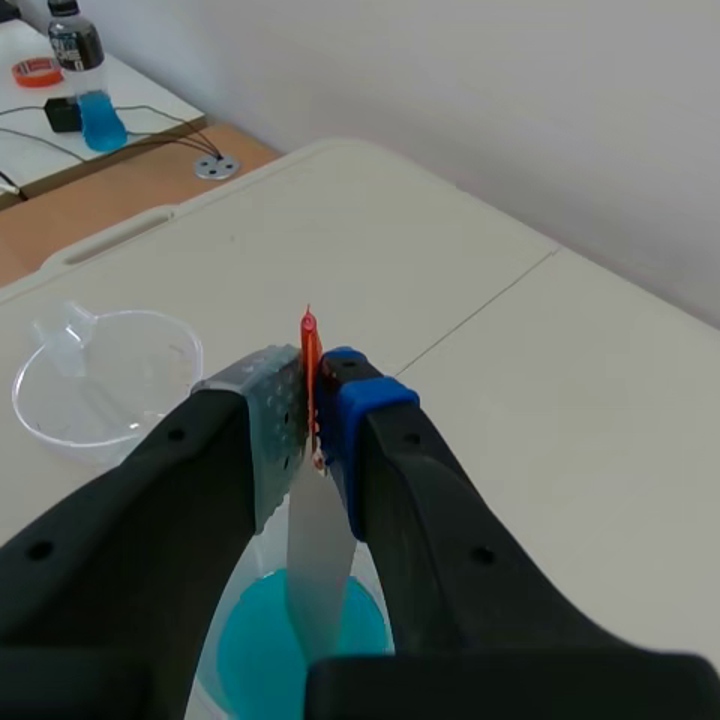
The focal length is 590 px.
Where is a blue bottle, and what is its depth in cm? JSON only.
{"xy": [75, 38], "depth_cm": 83.8}
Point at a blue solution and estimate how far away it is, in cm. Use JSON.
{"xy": [105, 134], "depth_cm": 96.6}
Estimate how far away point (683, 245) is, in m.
0.571
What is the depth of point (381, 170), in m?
0.576
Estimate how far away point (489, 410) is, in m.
0.393
